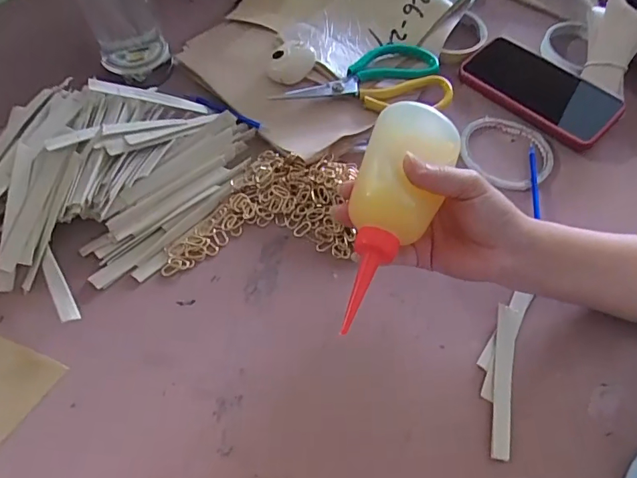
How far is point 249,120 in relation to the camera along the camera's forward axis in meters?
0.47

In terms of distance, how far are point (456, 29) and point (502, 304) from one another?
336 mm

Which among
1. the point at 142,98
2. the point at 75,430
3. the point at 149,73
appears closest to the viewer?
the point at 75,430

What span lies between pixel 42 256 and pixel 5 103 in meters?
0.18

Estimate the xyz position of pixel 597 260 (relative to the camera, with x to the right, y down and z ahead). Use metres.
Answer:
(0.208, 0.016, 0.338)

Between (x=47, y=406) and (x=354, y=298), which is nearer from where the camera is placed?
(x=354, y=298)

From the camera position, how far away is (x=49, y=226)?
0.41 m

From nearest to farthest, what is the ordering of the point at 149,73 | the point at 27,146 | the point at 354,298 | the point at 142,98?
1. the point at 354,298
2. the point at 27,146
3. the point at 142,98
4. the point at 149,73

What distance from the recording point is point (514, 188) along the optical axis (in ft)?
1.46

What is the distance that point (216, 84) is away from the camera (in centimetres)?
50.1

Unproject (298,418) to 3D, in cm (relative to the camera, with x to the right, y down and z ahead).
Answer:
(-1.4, 13.0, 34.4)

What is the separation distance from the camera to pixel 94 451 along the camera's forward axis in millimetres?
342

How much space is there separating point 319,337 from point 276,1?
40.7cm

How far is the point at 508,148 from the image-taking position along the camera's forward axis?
1.548ft

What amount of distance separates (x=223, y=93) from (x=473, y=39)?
288 mm

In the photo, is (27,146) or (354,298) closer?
(354,298)

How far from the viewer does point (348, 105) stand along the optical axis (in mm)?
485

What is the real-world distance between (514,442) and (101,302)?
33.4cm

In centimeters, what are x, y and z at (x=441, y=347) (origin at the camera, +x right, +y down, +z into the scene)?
(9.9, 8.6, 37.2)

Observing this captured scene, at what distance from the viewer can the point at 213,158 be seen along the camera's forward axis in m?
0.45

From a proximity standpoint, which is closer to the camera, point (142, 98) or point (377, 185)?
point (377, 185)

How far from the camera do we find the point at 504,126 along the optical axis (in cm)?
48.2

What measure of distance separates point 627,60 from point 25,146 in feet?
1.93
